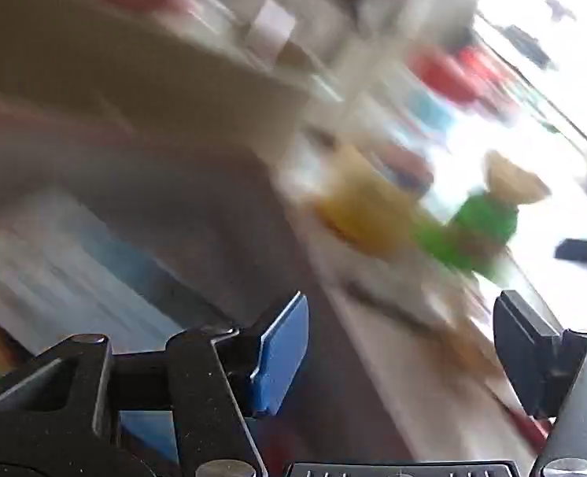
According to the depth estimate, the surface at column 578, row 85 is 299.3 cm from the camera.
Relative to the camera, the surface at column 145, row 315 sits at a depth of 24.3 cm.
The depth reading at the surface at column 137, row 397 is 9.9 cm.
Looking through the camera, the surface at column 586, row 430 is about 6.9 cm away.
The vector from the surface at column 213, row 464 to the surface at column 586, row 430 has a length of 4.8 cm.
